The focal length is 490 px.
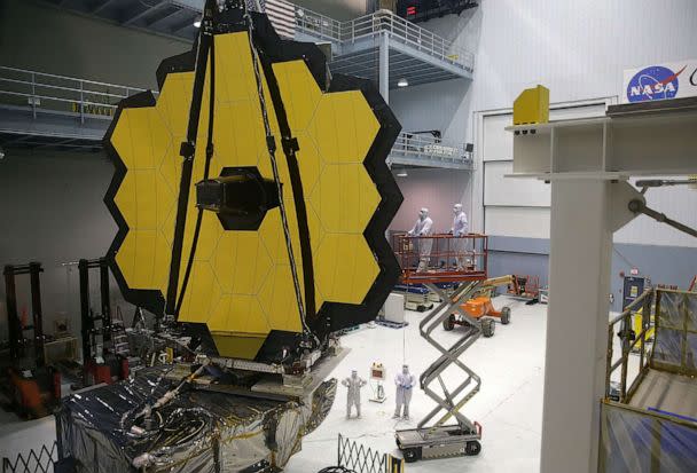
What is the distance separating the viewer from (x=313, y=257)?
15.8 ft

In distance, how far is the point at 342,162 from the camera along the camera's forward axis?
453cm

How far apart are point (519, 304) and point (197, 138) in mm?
19313

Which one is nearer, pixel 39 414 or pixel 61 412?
pixel 61 412

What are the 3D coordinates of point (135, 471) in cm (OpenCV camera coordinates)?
(-192, 212, 438)

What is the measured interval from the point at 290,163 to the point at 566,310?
3.15 m

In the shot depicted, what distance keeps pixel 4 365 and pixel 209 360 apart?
947 cm

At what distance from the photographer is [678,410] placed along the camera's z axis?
609cm

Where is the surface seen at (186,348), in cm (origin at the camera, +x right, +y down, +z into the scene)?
(-189, 131, 566)

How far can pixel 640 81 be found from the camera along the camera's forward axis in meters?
18.9

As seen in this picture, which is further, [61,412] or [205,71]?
[61,412]

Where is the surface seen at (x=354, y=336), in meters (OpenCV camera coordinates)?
(0.22, 3.44, 16.73)

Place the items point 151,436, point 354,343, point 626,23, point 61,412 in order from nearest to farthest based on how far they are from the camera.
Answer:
point 151,436 < point 61,412 < point 354,343 < point 626,23

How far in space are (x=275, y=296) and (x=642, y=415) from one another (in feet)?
11.9

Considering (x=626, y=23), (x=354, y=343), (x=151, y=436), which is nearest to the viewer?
(x=151, y=436)

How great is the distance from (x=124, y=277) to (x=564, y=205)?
4.95 meters

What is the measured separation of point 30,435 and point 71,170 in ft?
25.4

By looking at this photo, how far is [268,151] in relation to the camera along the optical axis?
4703 mm

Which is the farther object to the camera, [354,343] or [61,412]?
[354,343]

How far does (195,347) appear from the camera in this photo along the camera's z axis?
570 cm

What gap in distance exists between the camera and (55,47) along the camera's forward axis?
12906 millimetres

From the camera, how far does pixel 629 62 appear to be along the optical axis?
19.2 m

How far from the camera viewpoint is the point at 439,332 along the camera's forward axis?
56.3 ft
